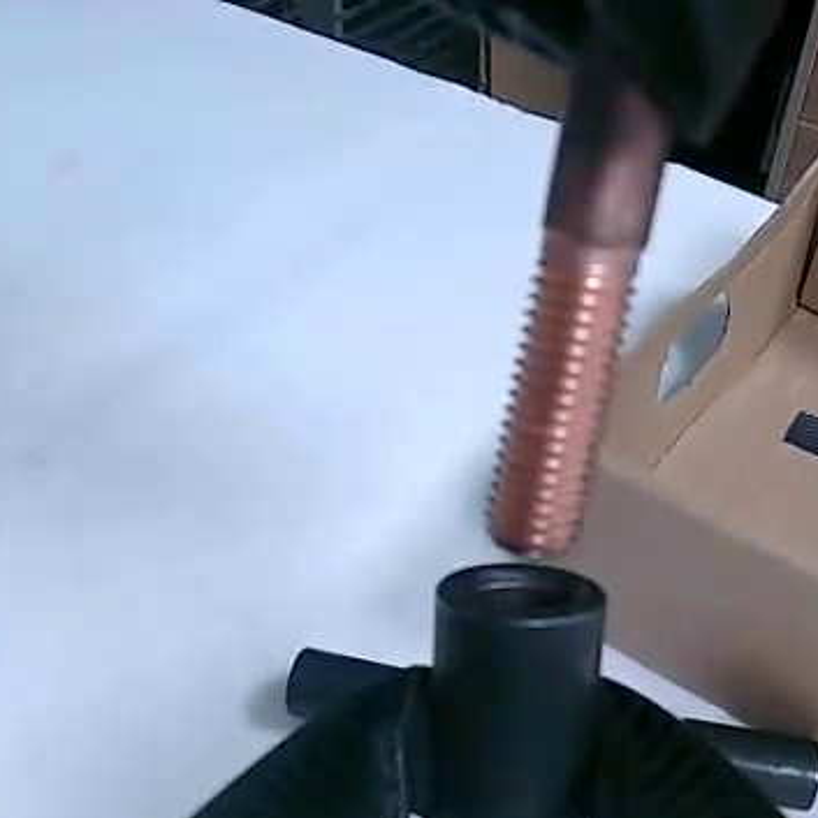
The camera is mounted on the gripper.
Question: Please estimate the real-world length of the copper bolt at column 617, row 133, taking its longest visible dimension. [centimeters]
Answer: 4.4 cm.

Question: Please tell me the depth of the copper bolt at column 617, row 133 as seen from the camera. [centimeters]
Answer: 9.1 cm.

